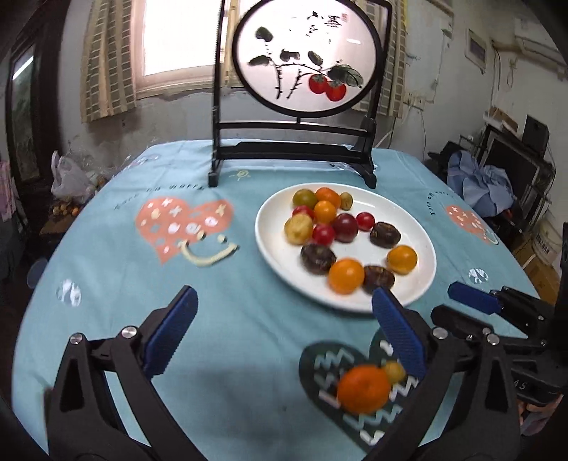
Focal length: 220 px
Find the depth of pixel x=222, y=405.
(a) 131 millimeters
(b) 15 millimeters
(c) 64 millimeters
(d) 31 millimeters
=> (a) 131 millimeters
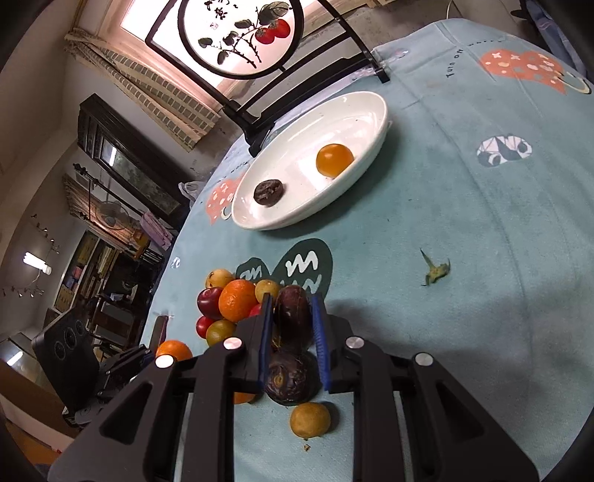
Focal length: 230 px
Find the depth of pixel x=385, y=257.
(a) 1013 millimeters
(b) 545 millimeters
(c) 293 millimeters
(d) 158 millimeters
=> (d) 158 millimeters
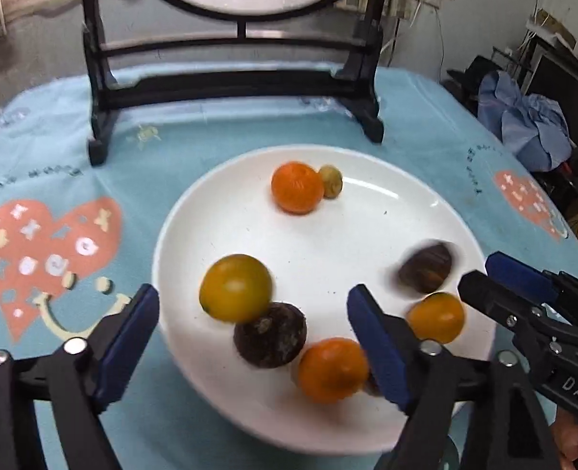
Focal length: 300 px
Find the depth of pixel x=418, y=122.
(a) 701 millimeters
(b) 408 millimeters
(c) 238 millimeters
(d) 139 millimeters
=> (b) 408 millimeters
